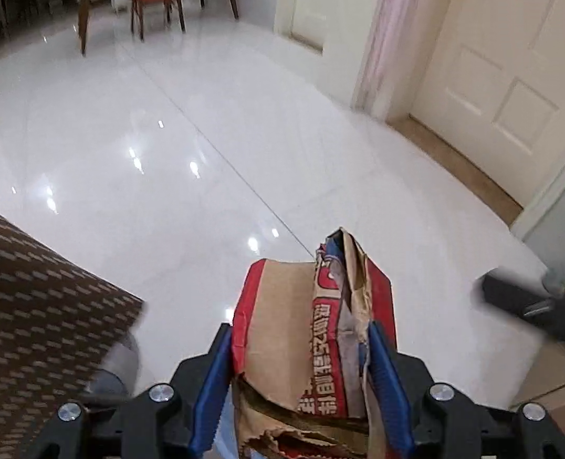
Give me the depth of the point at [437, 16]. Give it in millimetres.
1186

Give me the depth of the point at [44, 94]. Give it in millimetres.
1631

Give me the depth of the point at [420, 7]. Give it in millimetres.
1110

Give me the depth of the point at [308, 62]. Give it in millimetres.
2041

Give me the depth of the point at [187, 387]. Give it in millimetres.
76

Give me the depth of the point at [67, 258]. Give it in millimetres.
890

